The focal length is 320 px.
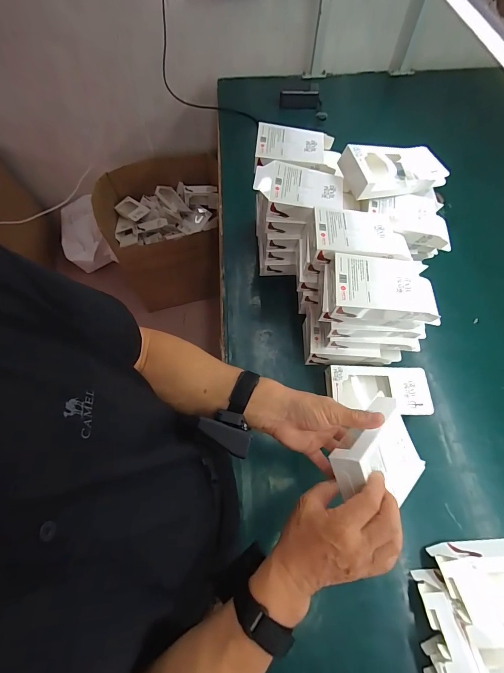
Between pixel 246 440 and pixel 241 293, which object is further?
pixel 241 293

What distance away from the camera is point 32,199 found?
1665mm

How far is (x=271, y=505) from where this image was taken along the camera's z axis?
0.701 m

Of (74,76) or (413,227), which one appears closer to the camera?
(413,227)

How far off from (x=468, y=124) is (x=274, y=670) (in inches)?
62.61

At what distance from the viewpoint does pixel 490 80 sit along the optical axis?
3.549 feet

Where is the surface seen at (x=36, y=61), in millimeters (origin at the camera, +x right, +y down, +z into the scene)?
(-853, -1085, 1254)

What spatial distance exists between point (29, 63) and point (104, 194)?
0.512 meters

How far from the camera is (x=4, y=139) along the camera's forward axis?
1.468 meters

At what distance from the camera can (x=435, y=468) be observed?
594mm

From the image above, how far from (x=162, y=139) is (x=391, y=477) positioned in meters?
1.526

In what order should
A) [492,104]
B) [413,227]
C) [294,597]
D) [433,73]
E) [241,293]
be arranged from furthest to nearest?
1. [433,73]
2. [492,104]
3. [241,293]
4. [413,227]
5. [294,597]

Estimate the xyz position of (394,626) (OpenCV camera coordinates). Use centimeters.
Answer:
(22.3, 45.3, 49.4)

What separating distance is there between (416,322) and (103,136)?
156.9cm

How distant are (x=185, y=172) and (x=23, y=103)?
0.723 meters

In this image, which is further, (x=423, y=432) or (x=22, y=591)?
(x=423, y=432)

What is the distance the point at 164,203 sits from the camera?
5.128 ft

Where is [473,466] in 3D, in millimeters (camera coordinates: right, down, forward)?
(420, 246, 598)

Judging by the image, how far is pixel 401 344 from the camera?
580 millimetres

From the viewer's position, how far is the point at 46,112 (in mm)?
1390

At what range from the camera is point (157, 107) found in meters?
1.260

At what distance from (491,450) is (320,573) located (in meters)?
0.489

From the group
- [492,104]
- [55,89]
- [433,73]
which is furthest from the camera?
[55,89]
